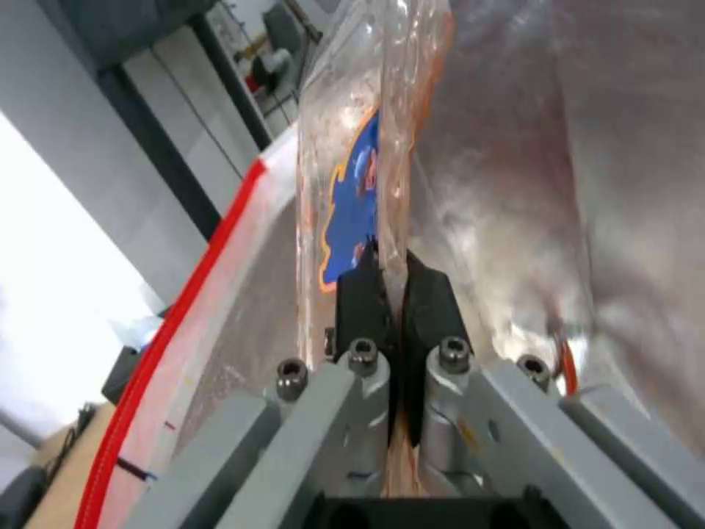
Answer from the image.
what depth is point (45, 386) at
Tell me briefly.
It's 81.9 centimetres away.
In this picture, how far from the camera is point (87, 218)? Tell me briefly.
Roughly 64.8 centimetres from the viewpoint.
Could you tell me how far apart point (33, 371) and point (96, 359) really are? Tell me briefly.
That's roughly 15.2 centimetres.
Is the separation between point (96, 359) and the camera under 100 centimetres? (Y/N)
Y
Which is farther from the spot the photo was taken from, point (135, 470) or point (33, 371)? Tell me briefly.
Point (33, 371) is farther.
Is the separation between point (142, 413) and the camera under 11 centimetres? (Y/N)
N
